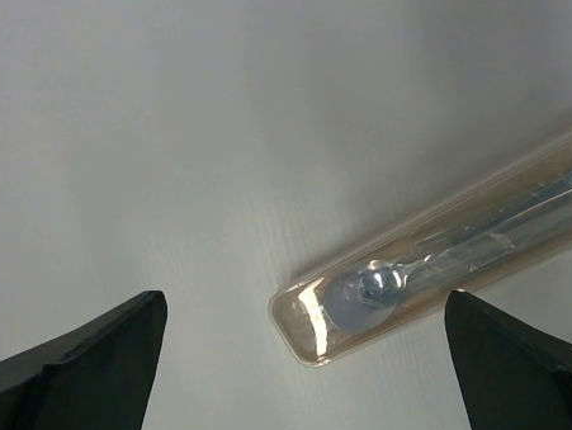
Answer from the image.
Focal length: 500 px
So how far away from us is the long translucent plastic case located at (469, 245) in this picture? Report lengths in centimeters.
25.1 cm
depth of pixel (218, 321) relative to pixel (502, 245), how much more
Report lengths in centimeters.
7.8 cm
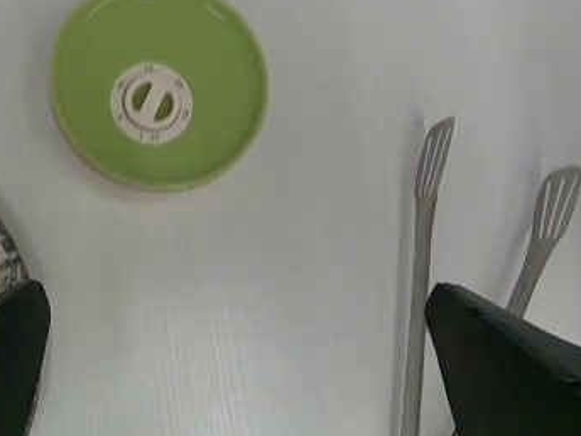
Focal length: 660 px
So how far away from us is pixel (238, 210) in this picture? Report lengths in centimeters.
41.8 cm
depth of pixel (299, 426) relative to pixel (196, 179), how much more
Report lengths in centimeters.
7.8 cm
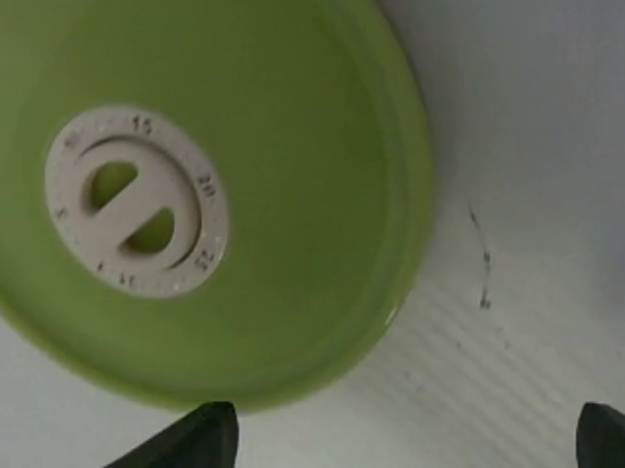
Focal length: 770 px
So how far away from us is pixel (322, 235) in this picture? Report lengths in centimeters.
16.3 cm
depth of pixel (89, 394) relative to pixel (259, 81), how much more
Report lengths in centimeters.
5.7 cm
